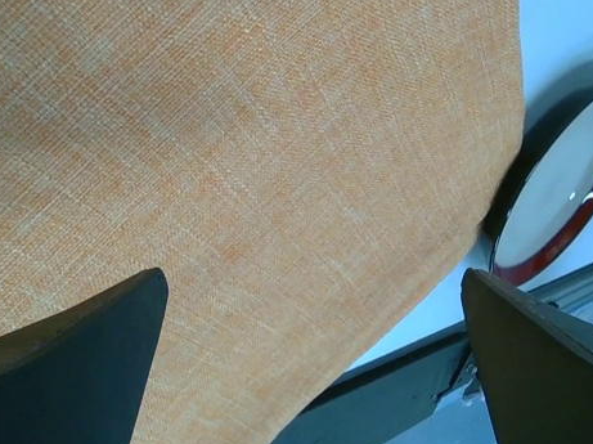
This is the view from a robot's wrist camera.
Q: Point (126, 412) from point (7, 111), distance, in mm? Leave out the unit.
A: 99
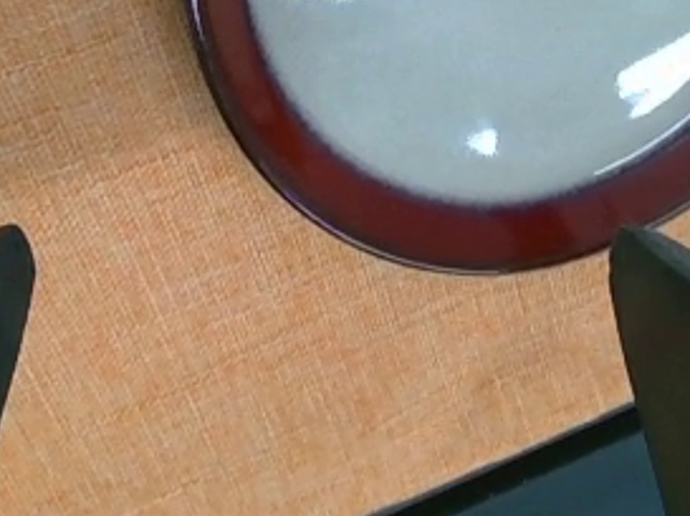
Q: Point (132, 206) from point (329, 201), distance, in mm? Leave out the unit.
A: 49
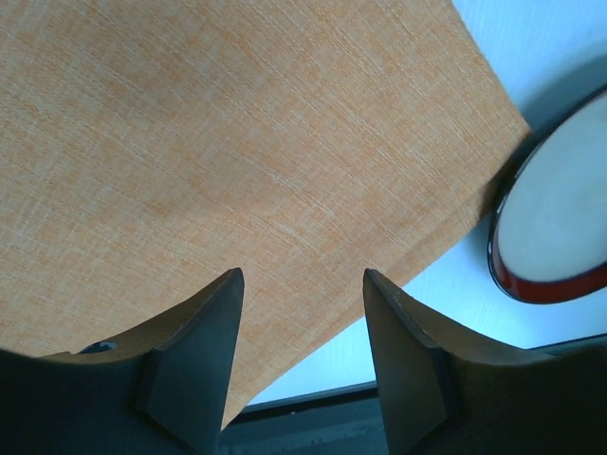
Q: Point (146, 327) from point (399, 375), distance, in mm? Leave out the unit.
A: 62
